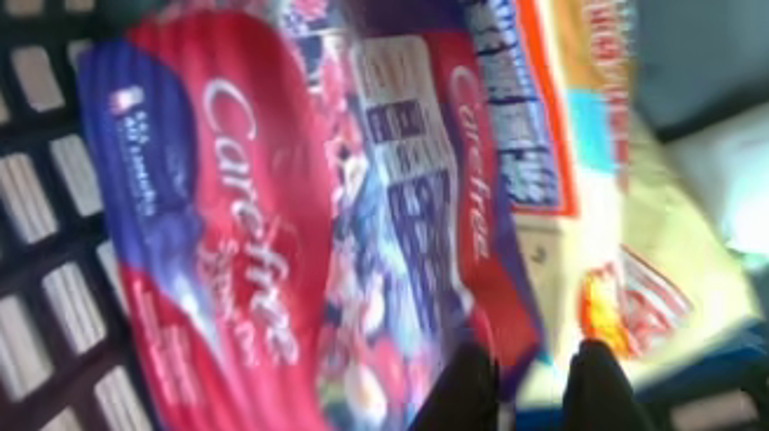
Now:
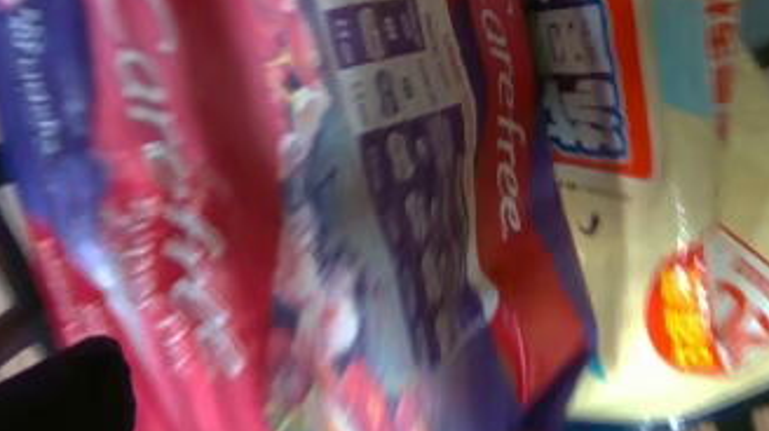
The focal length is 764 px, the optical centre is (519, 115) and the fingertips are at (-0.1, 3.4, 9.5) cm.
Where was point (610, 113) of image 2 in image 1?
[548, 174]
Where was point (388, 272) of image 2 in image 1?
[404, 273]
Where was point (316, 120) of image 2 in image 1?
[360, 177]
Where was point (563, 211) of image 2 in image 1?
[518, 245]
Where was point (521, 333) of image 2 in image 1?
[490, 327]
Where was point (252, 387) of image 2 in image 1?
[305, 368]
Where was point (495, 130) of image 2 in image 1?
[470, 186]
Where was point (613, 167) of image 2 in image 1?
[551, 212]
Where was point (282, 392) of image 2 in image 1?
[328, 368]
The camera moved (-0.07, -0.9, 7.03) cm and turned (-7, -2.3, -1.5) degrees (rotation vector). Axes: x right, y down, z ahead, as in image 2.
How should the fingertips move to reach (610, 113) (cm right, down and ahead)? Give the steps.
In image 1: (548, 174)
Lens distortion: small
With the camera's turn undone = (548, 174) rotated by (7, 2.3, 1.5) degrees = (578, 82)
Parallax in x = 578 - 610 = -32 px
Pixels from centre = 578 - 519 = 59 px
Depth = (focal length * move right - pixels from centre * move ahead) / parallax = (764 * (-0.07) - 59 * 7.03) / (-32) = (-53.48 - 414.77) / (-32) = -468.25 / (-32) = 14.6 cm
Right of the camera = (x - centre x) * depth / focal length = (610 - 519) * 14.6 / 764 = 1.7 cm
Down from the camera = (y - centre y) * depth / focal length = (113 - 115) * 14.6 / 764 = 0.0 cm
From the fingertips = (right, down, depth) - fingertips = (1.7, 0.0, 14.6) - (-0.1, 3.4, 9.5) = (1.8, -3.4, 5.1) cm
Would closing now pinch that exact spot? no
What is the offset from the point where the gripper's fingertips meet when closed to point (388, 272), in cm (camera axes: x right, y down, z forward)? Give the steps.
In image 1: (404, 273)
Lens distortion: small
With the camera's turn undone = (404, 273) rotated by (7, 2.3, 1.5) degrees = (434, 174)
Parallax in y = 174 - 272 = -98 px
Pixels from centre = 174 - 115 = 59 px
Depth = (focal length * move down - pixels from centre * move ahead) / parallax = (764 * (-0.9) - 59 * 7.03) / (-98) = (-687.6 - 414.77) / (-98) = -1102.37 / (-98) = 11.2 cm
Right of the camera = (x - centre x) * depth / focal length = (388 - 519) * 11.2 / 764 = -1.9 cm
Down from the camera = (y - centre y) * depth / focal length = (272 - 115) * 11.2 / 764 = 2.3 cm
From the fingertips = (right, down, depth) - fingertips = (-1.9, 2.3, 11.2) - (-0.1, 3.4, 9.5) = (-1.8, -1.1, 1.7) cm
Would closing now pinch that exact spot? no
